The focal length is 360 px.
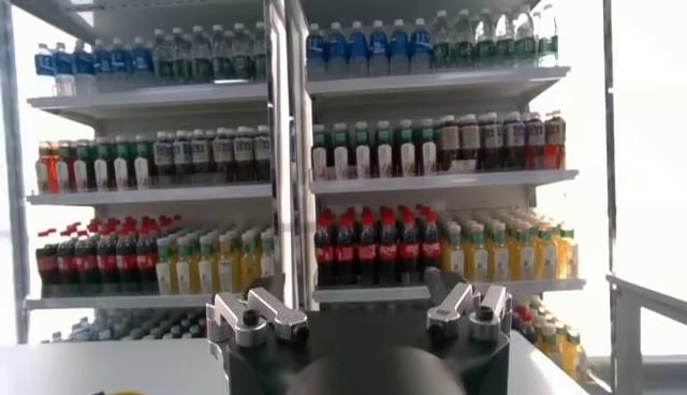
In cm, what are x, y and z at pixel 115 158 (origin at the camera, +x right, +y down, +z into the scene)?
(-81.6, -15.2, 124.3)

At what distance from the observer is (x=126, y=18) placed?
5.078ft

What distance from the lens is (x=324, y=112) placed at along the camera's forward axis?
1.45 m

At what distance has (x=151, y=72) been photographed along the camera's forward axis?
125.6 centimetres

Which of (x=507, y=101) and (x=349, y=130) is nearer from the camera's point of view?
(x=349, y=130)

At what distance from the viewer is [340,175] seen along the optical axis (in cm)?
119.8

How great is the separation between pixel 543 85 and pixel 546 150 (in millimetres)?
290

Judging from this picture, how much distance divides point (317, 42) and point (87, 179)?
93.3 cm

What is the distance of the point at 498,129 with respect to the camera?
1.17 m

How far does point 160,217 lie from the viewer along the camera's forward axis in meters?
1.36

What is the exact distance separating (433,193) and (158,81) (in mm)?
1127

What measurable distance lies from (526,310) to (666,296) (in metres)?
0.43

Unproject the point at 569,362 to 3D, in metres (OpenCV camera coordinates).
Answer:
(0.698, 0.504, 1.109)

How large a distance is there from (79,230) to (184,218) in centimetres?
35.3

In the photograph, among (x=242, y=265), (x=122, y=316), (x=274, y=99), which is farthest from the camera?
(x=122, y=316)

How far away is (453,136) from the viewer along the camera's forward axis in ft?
3.87

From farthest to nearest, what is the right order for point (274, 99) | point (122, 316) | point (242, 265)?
point (122, 316)
point (242, 265)
point (274, 99)

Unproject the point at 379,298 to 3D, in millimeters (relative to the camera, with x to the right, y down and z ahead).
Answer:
(104, 314, 1152)

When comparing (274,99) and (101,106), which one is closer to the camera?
(274,99)

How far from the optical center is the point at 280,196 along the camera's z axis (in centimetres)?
105.9

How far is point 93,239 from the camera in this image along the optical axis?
1240 millimetres

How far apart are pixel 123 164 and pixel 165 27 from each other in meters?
0.73

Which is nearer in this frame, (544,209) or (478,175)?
(478,175)
